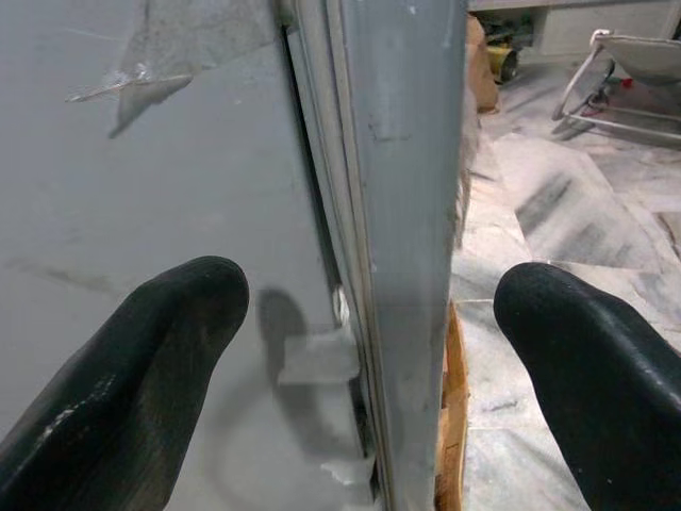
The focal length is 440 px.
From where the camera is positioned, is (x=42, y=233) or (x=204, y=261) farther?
(x=42, y=233)

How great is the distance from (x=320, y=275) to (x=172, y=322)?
0.076m

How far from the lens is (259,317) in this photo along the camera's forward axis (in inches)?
6.28

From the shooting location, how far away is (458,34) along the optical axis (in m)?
0.090

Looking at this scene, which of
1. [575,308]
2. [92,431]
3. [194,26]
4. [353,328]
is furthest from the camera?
[353,328]

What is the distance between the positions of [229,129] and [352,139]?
0.033 metres

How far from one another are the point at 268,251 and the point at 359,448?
14.6 cm

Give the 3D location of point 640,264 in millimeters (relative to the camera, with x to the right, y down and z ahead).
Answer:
(737, 22, 1060)

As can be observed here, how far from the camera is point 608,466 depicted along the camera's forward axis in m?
0.067

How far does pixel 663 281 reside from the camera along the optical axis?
101.6cm

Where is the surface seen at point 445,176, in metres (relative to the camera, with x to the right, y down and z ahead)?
(0.027, -0.021, 0.112)

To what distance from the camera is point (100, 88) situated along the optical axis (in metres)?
0.108

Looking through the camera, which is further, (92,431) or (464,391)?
(464,391)

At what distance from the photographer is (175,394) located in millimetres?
70

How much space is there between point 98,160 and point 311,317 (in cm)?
8.5

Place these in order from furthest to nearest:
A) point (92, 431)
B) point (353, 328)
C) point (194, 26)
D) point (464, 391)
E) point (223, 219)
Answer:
point (464, 391) → point (353, 328) → point (223, 219) → point (194, 26) → point (92, 431)

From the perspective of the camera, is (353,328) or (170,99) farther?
(353,328)

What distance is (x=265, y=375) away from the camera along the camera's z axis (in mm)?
183

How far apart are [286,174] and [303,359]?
0.087 metres

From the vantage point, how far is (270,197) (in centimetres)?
12.2

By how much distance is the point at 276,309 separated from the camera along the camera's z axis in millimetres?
156

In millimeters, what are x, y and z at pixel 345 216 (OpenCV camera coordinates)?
(1, -11, 124)

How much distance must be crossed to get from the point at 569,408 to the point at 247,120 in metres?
0.094
